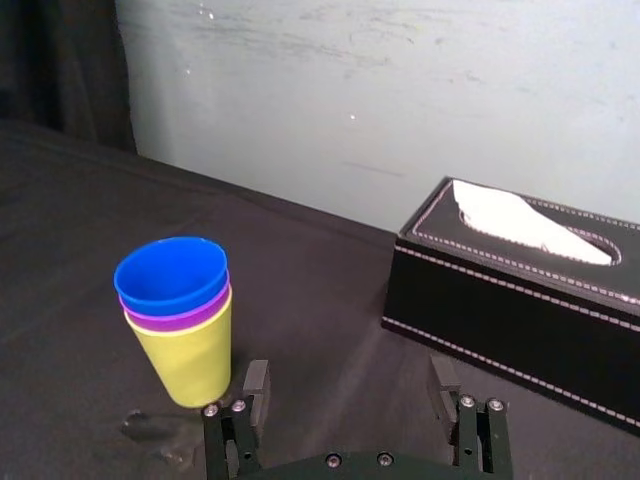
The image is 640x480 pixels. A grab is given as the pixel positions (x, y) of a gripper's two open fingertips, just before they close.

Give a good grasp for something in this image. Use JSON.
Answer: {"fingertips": [[106, 323], [247, 287]]}

